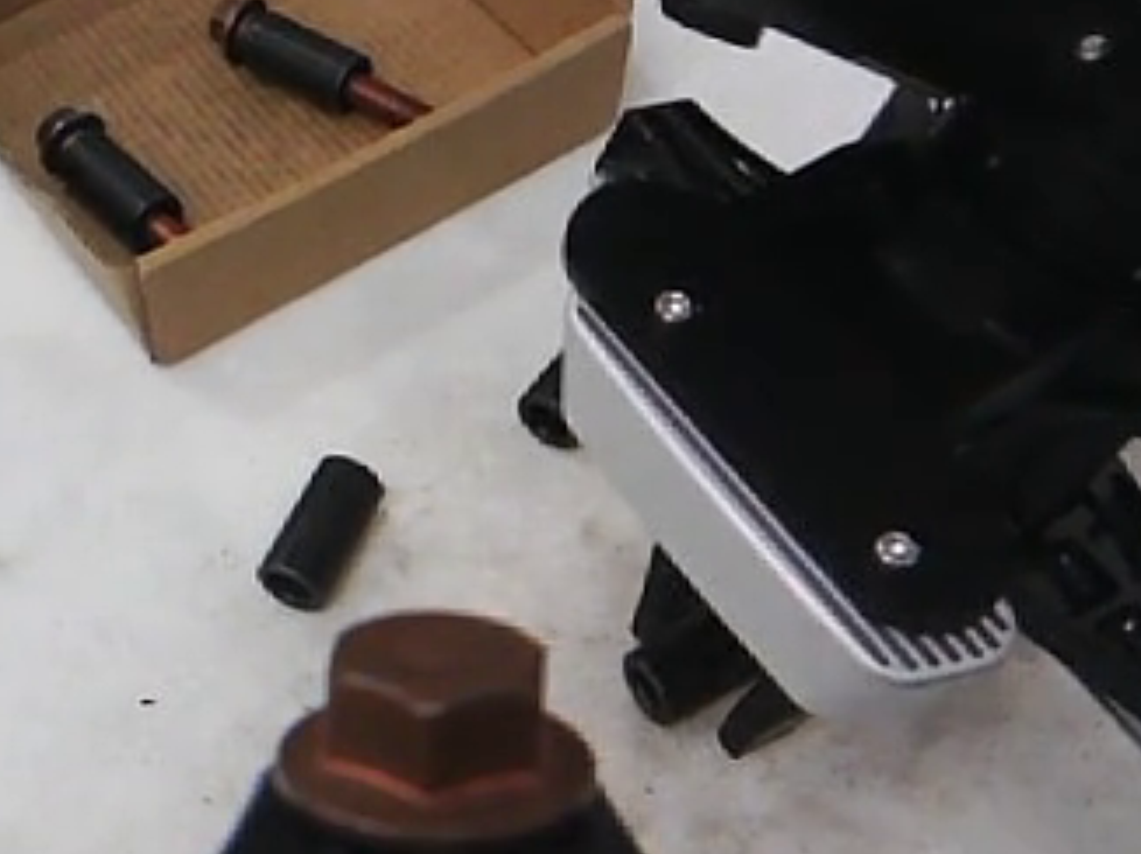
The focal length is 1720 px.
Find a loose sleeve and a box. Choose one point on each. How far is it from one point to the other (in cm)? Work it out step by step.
Loose sleeve: at (323, 530), depth ≈ 39.6 cm
Box: at (323, 211), depth ≈ 43.3 cm
Offset in the image plane ≈ 7.8 cm
Depth offset = 43.3 - 39.6 = 3.7 cm
Distance = √(offset in the image plane² + depth offset²) = √(7.8² + 3.7²) = 8.6 cm
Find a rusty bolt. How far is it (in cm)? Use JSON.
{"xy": [435, 722], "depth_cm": 10.5}
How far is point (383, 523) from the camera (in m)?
0.41
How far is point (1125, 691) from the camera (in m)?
0.28
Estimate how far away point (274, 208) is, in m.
0.42
